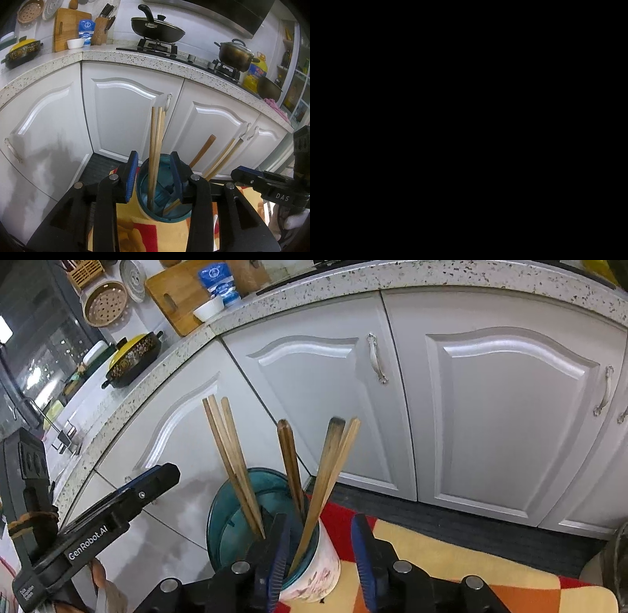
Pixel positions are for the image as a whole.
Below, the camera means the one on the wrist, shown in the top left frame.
Q: Which object has the greater depth, the spot at pixel (x=77, y=177) or the teal-lined utensil holder at pixel (x=144, y=194)?
A: The spot at pixel (x=77, y=177).
Q: How far does the camera sit from the speckled counter at pixel (x=135, y=58)? A rough figure will do.
A: 0.36 metres.
Q: The spot at pixel (x=242, y=136) is it farther from camera than the spot at pixel (x=207, y=93)?
A: Yes.
Q: Is the spot at pixel (x=233, y=46) nearer to the camera than the spot at pixel (x=171, y=218), or the other way round?
A: The spot at pixel (x=171, y=218).
Q: Tell me how far it is between the speckled counter at pixel (x=135, y=58) and the teal-lined utensil holder at pixel (x=144, y=194). A rough figure will do.
A: 0.40 metres.
Q: I want to know how far the spot at pixel (x=92, y=82) is from the camera. A rough figure will do.
A: 0.46 metres.
Q: Depth of the spot at pixel (x=231, y=59) from the viewer? A rough figure will do.
A: 0.49 metres.
